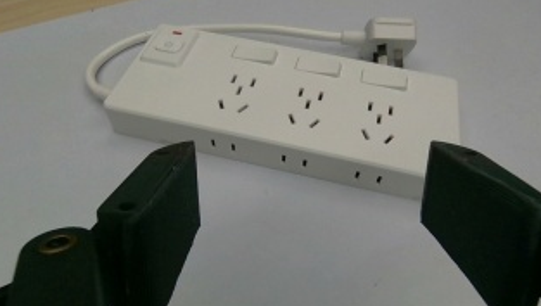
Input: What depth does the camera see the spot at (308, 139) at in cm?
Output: 21.6 centimeters
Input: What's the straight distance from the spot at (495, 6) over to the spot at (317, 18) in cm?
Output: 16.7 centimeters
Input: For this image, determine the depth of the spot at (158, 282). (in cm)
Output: 7.7 centimeters
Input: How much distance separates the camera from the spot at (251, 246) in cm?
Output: 20.3 centimeters
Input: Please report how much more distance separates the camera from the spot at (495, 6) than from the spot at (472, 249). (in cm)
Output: 25.2 centimeters
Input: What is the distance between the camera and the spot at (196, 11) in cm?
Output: 33.3 centimeters
